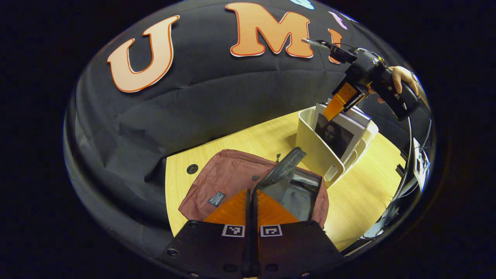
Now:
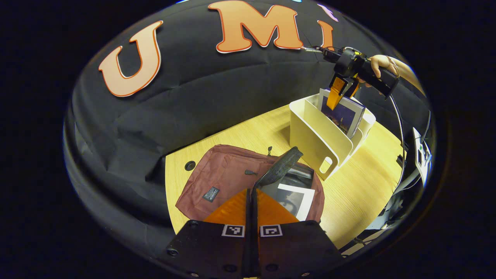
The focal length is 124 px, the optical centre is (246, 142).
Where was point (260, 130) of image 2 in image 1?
[265, 137]
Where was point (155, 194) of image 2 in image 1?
[153, 195]
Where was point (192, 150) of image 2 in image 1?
[195, 153]
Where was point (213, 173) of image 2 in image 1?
[219, 178]
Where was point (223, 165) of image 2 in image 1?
[230, 170]
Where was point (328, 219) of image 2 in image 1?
[331, 225]
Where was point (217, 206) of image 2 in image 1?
hidden
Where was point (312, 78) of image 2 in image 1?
[318, 88]
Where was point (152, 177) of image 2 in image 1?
[151, 178]
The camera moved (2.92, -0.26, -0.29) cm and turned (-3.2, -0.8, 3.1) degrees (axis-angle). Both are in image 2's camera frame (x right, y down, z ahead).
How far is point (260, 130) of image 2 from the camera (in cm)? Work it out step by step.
Match in image 1: (265, 137)
Lens distortion: small
Without the rotation = (265, 137) rotated by (3.2, 0.8, -3.1) degrees = (266, 129)
Disparity in x = 266 - 260 = 6 px, too small to triangulate
Estimated depth: about 56.7 cm
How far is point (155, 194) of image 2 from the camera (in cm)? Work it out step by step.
Match in image 1: (153, 195)
Lens distortion: too large to triangulate
Estimated depth: about 42.0 cm
